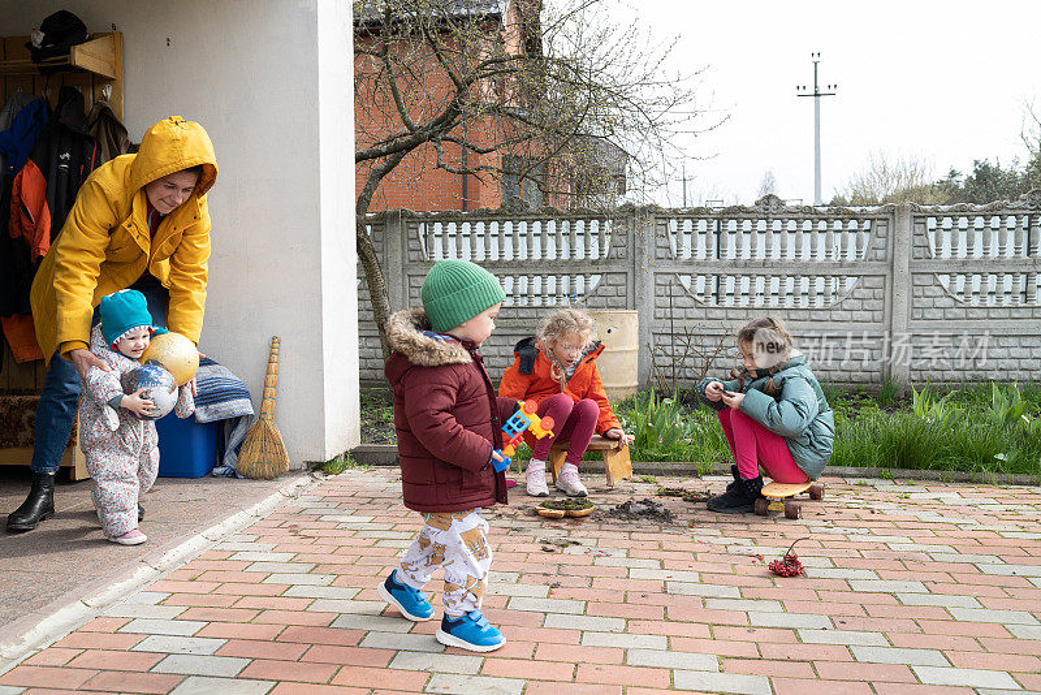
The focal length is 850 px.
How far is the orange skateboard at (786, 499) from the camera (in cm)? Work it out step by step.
Opposite edges: (755, 500), (821, 500)
Real span ~ 37.0 cm
Apparent span = 821 - 755 = 66 px
Depth = focal length * real span / apparent span = 850 * 37.0 / 66 = 476.5 cm
